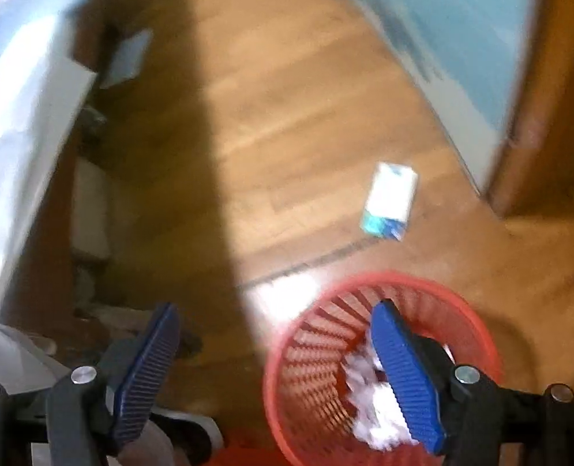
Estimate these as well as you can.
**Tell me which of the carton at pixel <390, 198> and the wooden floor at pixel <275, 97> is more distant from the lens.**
the wooden floor

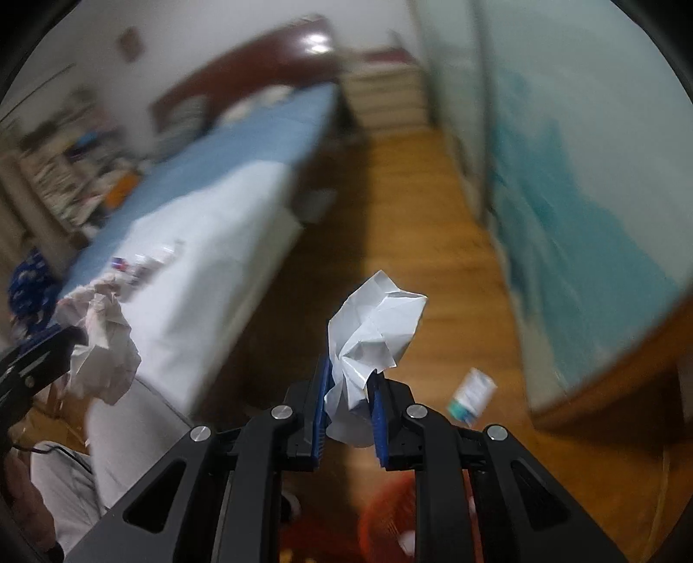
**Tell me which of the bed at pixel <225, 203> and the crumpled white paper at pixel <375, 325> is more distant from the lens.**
the bed

